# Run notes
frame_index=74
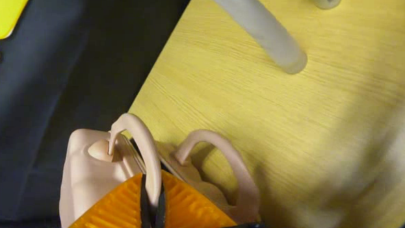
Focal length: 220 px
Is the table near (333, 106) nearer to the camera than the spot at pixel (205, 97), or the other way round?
The table near (333, 106).
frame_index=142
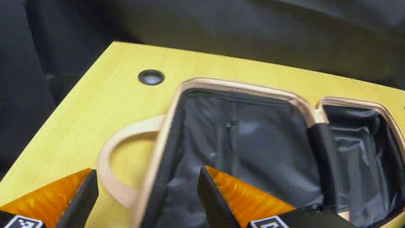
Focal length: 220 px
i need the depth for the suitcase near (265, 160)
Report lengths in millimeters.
263 millimeters.
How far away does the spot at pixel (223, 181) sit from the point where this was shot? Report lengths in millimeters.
135 millimeters.
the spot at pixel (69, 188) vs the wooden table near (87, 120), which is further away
The wooden table near (87, 120).
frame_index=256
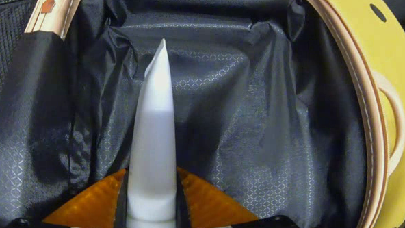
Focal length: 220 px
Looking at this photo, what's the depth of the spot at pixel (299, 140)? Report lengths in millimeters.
180 millimeters.
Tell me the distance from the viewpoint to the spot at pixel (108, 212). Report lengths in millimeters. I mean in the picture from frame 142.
209 millimeters.
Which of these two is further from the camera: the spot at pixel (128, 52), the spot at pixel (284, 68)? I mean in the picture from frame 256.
The spot at pixel (284, 68).
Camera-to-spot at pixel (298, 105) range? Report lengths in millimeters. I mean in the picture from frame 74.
240 millimeters.
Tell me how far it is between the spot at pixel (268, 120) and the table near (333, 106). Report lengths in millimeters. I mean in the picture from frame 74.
85 millimeters.
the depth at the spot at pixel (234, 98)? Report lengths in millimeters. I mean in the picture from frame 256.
182 millimeters.
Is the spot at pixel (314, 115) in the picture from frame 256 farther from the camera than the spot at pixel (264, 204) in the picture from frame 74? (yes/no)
No.
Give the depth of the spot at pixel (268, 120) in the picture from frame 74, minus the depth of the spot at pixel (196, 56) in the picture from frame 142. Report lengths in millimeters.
-246 millimeters.
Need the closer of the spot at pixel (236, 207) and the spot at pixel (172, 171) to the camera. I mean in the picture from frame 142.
The spot at pixel (236, 207).
